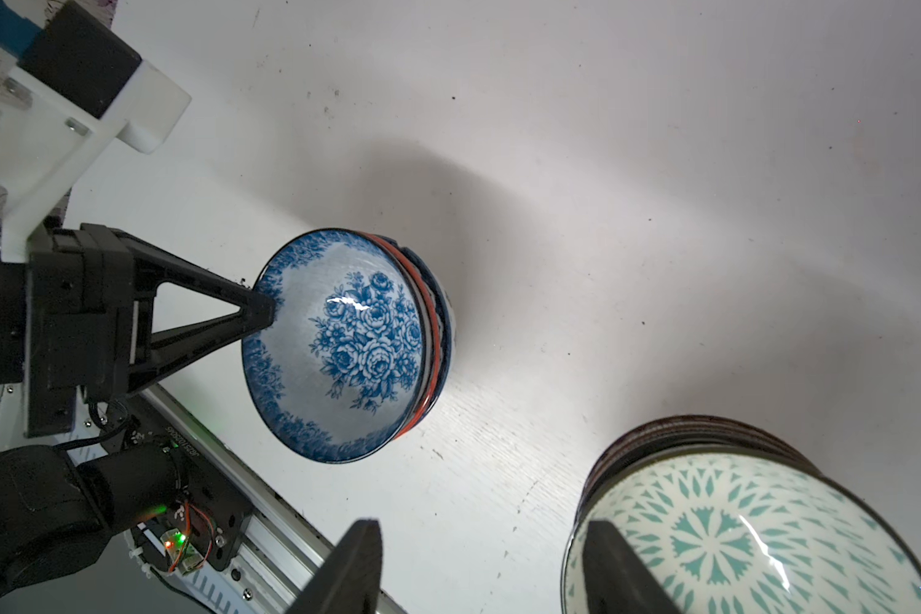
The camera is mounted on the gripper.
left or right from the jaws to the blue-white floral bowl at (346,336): Left.
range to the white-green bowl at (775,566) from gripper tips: 16 centimeters.
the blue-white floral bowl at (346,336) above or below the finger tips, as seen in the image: Above.
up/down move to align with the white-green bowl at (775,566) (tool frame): 8 centimeters down.
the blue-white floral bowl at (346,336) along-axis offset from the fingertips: 17 centimeters.
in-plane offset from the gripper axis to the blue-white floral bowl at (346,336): 8 centimeters left, then 5 centimeters down.
